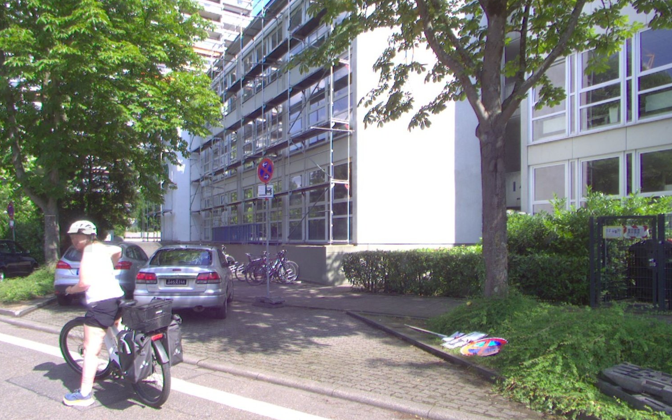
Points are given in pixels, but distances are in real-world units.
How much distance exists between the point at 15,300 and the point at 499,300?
10470 millimetres

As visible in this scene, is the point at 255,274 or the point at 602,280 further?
the point at 255,274

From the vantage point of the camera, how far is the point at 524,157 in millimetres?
17963

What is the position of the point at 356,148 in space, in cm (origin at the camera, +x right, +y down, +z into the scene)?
(67, -203, 1544)

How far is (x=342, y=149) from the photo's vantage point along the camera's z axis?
16.1 m

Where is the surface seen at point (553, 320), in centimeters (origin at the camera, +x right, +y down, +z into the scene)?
(253, 124, 522)

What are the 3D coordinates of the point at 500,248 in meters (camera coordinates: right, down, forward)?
(2.45, 0.56, 6.74)

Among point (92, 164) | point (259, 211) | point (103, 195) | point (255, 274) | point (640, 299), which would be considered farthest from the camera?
point (259, 211)

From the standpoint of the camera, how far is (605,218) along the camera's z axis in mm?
9650

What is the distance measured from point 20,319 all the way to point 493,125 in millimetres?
9076

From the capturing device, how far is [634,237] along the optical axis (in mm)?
9418

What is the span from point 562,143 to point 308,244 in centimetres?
1013

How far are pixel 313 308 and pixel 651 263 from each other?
7028mm

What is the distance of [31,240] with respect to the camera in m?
22.2

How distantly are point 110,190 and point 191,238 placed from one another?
34.2ft

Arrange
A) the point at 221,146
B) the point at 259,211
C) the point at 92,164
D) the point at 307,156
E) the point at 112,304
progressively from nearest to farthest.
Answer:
the point at 112,304 < the point at 307,156 < the point at 92,164 < the point at 259,211 < the point at 221,146

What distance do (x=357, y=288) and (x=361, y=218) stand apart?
256 cm

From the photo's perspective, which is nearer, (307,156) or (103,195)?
(307,156)

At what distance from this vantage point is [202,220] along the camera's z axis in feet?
100

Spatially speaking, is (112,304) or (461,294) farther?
(461,294)

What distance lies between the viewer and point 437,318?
8.69m

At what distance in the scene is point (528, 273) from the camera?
1026cm

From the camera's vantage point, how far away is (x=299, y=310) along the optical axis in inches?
385
